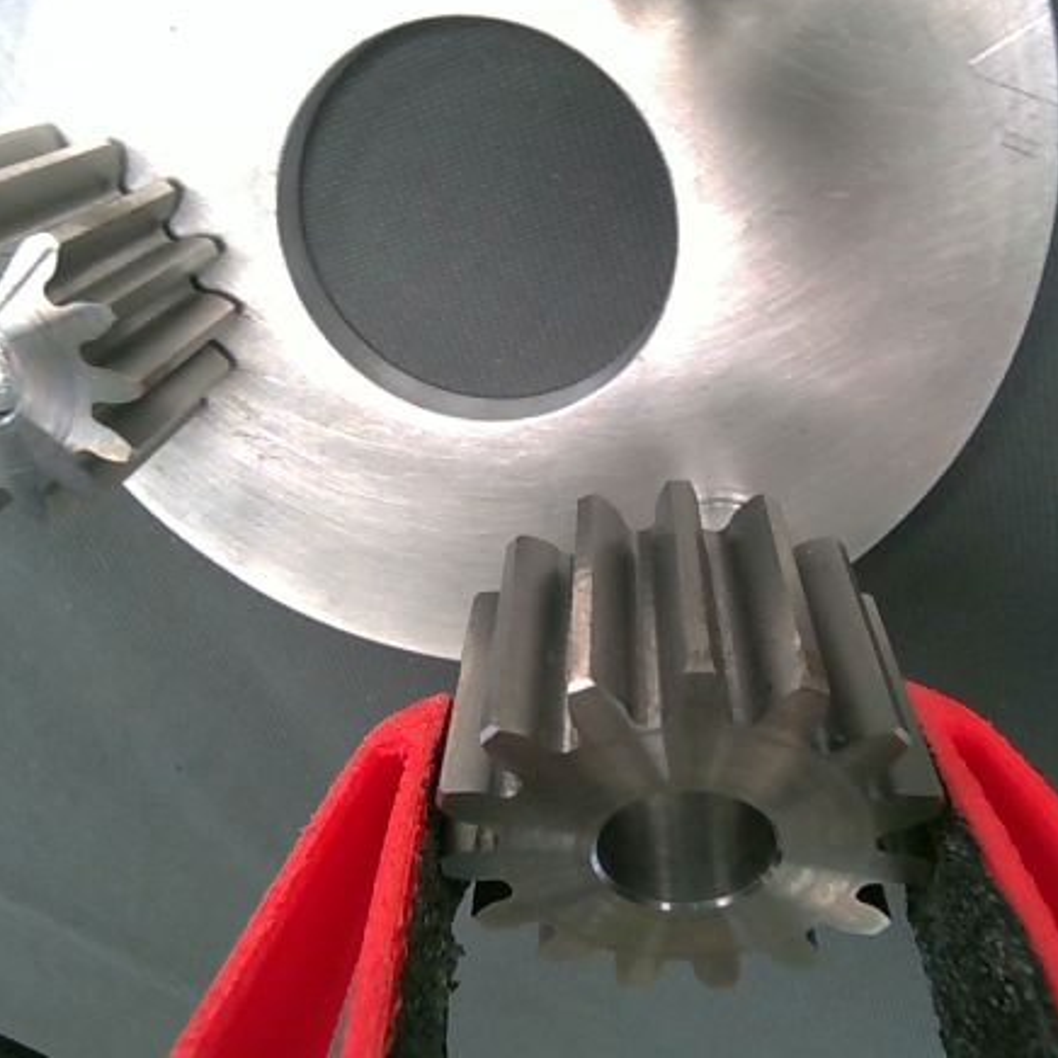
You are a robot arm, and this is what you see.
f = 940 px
Q: To put the round silver disc at the image centre by sliding the object itself, should it move left or right?
A: left
Q: If the items were listed from top to bottom as they appear in the image, would the round silver disc come after the gear?
A: no
Q: Assuming x increases rightward, does the round silver disc have a smaller x-coordinate than the image's centre pixel?
A: no
